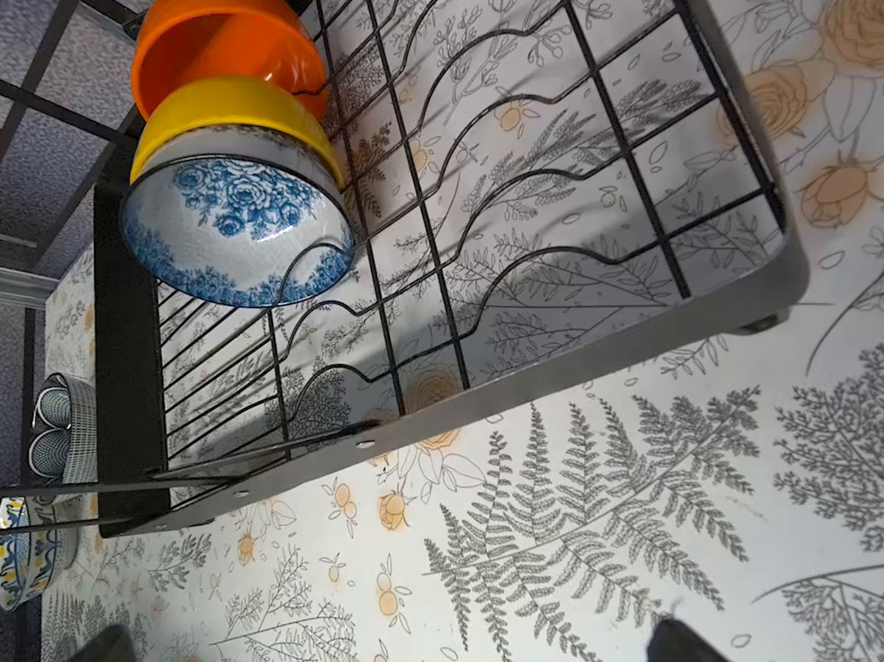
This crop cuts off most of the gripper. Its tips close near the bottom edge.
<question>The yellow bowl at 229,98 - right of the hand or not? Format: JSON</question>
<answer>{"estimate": false}</answer>
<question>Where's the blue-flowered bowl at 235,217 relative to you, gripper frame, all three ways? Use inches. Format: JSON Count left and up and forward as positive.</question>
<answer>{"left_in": 3.8, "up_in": 0.7, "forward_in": 10.2}</answer>
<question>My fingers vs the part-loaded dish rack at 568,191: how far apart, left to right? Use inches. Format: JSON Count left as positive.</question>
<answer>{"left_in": -3.1}</answer>
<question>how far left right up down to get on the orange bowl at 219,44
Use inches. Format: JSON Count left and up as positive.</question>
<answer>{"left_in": 4.2, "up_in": 4.2}</answer>
